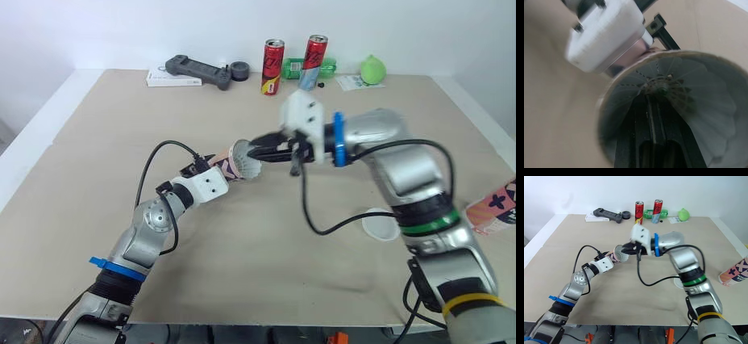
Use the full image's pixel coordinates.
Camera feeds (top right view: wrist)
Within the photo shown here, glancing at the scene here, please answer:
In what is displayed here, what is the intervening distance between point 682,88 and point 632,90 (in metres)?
0.035

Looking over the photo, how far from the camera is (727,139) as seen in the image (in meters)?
0.077

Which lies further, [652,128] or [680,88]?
[680,88]

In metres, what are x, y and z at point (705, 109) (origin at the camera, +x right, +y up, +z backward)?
(0.046, -0.017, -0.090)

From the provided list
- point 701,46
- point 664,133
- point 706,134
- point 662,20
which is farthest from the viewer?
point 701,46

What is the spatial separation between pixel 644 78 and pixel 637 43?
2.5cm

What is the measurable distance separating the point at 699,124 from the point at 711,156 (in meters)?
0.020

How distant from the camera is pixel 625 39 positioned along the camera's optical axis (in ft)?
0.225

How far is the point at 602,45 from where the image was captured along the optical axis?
2.65 inches

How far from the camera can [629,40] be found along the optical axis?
0.070 m

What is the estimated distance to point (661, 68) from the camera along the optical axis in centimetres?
8.7

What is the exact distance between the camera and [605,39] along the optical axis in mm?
66

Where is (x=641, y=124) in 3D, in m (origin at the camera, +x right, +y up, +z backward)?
(0.002, -0.018, -0.063)

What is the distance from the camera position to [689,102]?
9.7 centimetres

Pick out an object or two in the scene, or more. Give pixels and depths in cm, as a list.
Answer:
- white shuttlecock (701, 115): 9.3 cm

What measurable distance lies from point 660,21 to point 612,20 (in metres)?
0.085

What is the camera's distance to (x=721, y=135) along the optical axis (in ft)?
0.264

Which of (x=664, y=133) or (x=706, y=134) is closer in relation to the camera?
(x=664, y=133)
